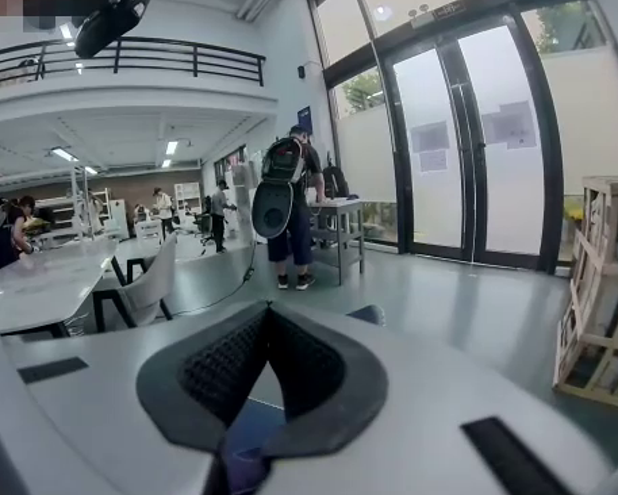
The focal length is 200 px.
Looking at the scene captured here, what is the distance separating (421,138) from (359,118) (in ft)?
3.060

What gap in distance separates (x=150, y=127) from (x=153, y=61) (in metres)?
1.438

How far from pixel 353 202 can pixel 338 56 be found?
2.395m

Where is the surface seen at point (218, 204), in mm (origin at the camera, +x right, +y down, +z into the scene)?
(-1706, -772, 3548)

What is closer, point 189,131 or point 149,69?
point 149,69

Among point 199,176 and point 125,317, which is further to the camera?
point 199,176

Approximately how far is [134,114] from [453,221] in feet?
14.759

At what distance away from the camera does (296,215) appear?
1.807m

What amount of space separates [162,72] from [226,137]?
2221 mm

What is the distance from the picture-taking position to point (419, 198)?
2261mm

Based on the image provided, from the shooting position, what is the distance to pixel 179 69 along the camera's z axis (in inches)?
79.83

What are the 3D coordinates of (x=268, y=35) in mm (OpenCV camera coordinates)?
(-626, -4048, 2604)

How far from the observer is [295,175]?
5.312ft

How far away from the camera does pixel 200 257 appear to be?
3326mm

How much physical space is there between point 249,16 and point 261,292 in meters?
5.120

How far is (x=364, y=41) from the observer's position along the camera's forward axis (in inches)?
74.65

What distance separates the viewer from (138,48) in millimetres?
1483

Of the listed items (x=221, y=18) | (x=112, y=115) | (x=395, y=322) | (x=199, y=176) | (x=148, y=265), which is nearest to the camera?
(x=148, y=265)

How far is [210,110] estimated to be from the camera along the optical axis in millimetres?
2498

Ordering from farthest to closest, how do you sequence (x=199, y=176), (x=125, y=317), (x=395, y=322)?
(x=199, y=176), (x=395, y=322), (x=125, y=317)

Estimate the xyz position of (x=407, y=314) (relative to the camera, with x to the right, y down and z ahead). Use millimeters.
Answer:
(715, 496, 1466)

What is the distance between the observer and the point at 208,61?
90.39 inches

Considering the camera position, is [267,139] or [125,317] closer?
[125,317]
